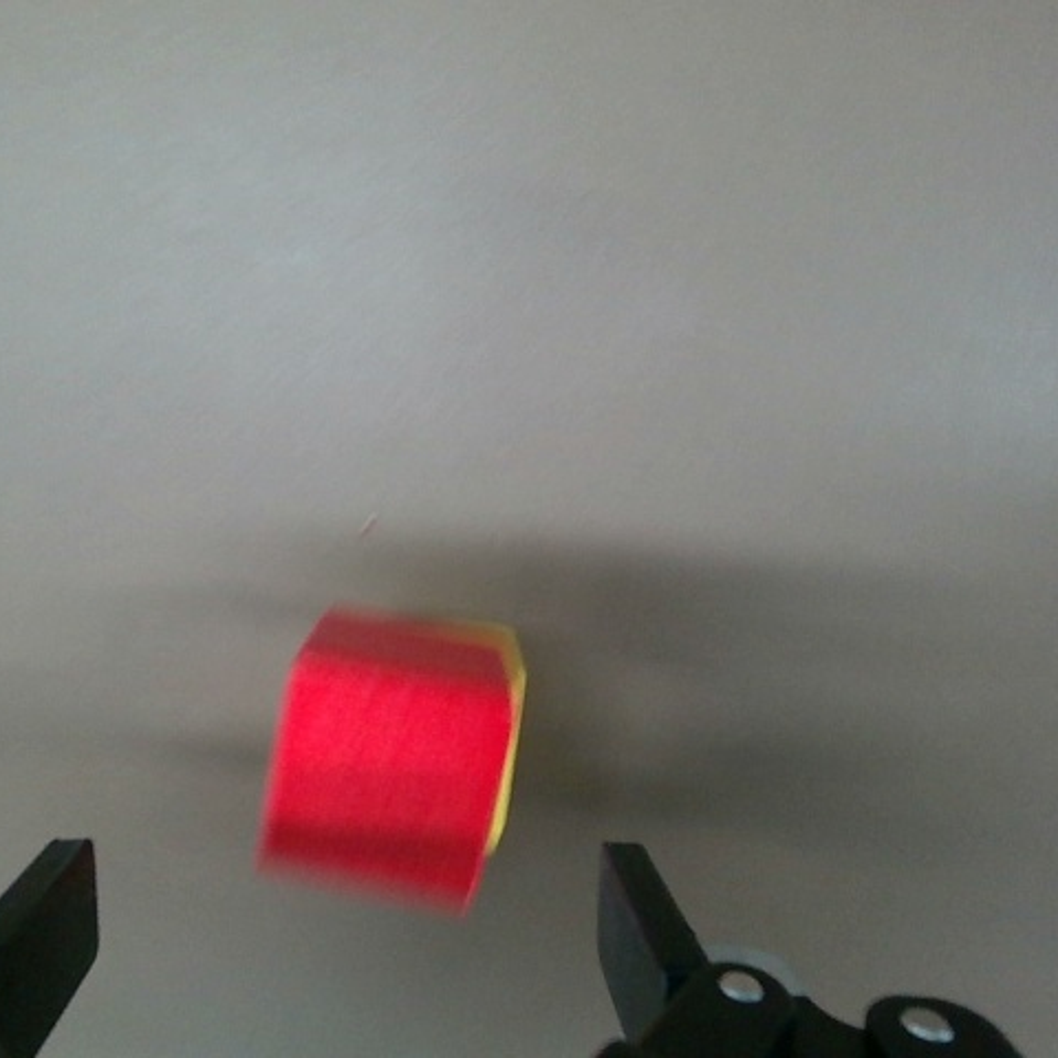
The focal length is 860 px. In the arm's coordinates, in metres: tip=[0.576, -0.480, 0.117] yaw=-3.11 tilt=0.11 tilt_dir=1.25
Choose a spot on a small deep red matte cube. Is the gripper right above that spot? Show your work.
Small deep red matte cube: pixel (400, 726)
Spot straight below the gripper: (362, 793)
Error right in the picture: about 0.010 m
Error up in the picture: about 0.016 m
Picture right, in the arm's axes = (cos(yaw), sin(yaw)) = (cos(-3.11), sin(-3.11)) = (-1.000, -0.032)
Picture up, in the arm's axes = (-sin(yaw), cos(yaw)) = (0.032, -1.000)
Move = error right * picture right + error up * picture up = 0.010 * (-1.000, -0.032) + 0.016 * (0.032, -1.000) = (-0.009, -0.016) m
Target = tip + move = (0.576, -0.480) + (-0.009, -0.016) = (0.567, -0.496) m
Length of the move = sqrt((-0.009)^2 + (-0.016)^2) = 0.018 m
Lined up (within 0.02 m)? 0.018 < 0.02, so yes
